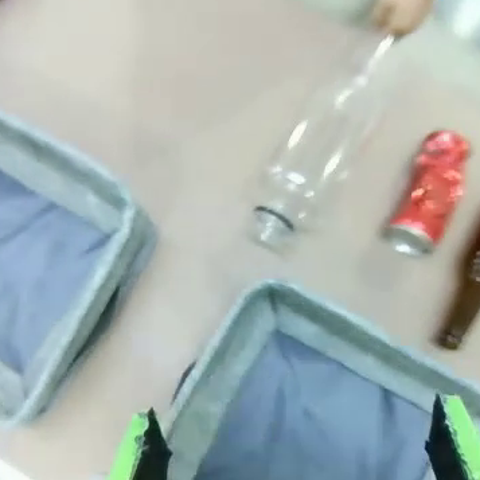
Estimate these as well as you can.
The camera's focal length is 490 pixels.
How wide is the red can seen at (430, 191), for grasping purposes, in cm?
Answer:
5.4 centimeters
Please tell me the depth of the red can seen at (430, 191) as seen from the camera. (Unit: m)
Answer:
0.452 meters
